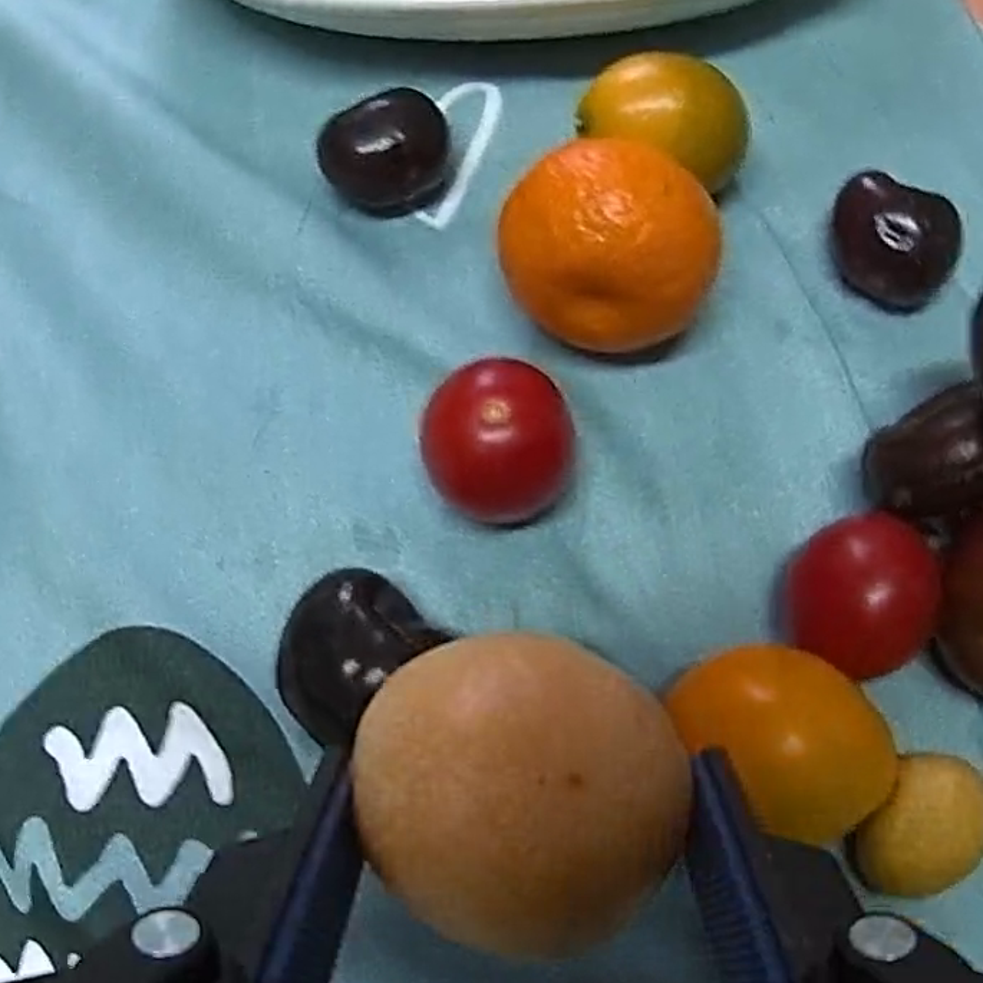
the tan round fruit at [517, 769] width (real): 4 cm.
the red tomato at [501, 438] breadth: 3 cm.
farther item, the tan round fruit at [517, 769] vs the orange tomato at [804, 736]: The orange tomato.
